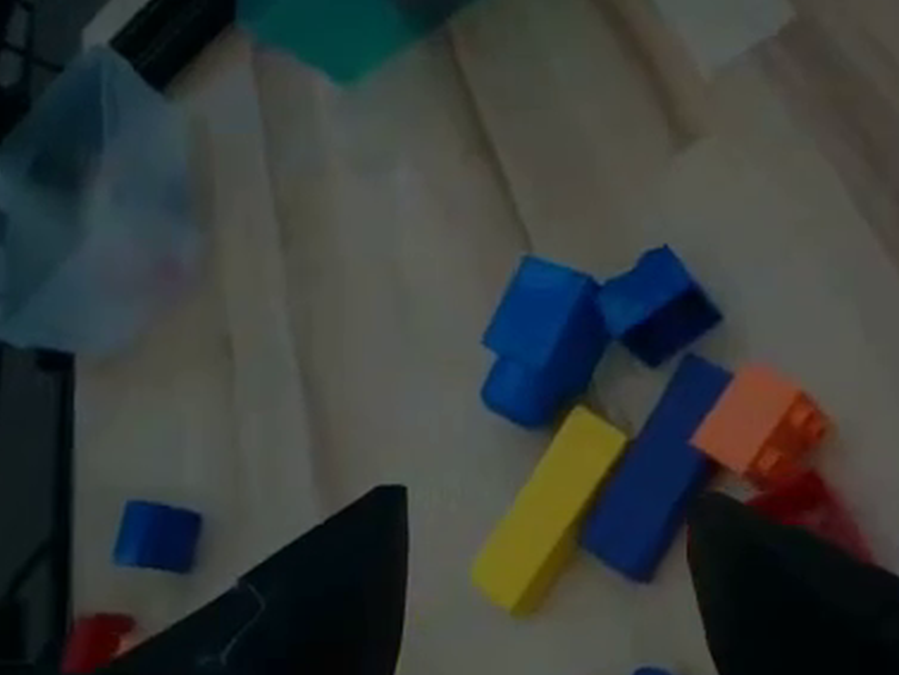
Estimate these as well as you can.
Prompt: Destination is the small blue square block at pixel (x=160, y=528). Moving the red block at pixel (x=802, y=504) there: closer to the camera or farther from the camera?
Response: farther

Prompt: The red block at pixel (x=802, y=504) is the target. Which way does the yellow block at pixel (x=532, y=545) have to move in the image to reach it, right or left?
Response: right

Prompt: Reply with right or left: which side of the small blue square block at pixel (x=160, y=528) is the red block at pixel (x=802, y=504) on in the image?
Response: right

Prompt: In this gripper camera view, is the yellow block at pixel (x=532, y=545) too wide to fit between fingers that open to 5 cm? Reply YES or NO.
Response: NO

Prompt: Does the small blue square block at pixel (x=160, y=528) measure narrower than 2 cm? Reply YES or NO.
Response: NO

